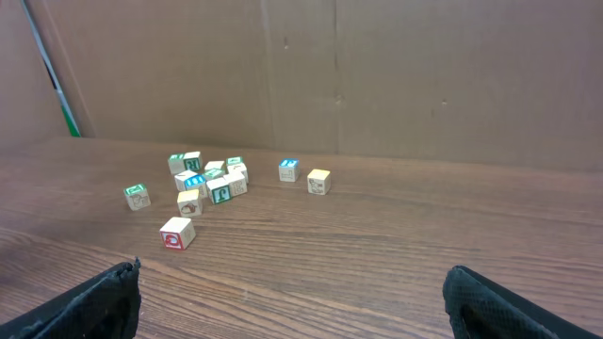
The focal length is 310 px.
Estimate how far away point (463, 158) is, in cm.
56.5
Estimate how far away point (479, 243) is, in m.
0.370
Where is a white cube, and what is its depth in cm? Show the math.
Location: (318, 177)
Endpoints: (318, 169), (318, 194)
Span in the image = 194 - 169 = 25 px
Physical span ≈ 4.0 cm
Depth = focal length × physical span / span in the image = 310 × 4.0 / 25 = 49.6 cm
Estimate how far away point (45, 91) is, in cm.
92.3
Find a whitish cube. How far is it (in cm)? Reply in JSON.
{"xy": [289, 164], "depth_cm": 54.4}
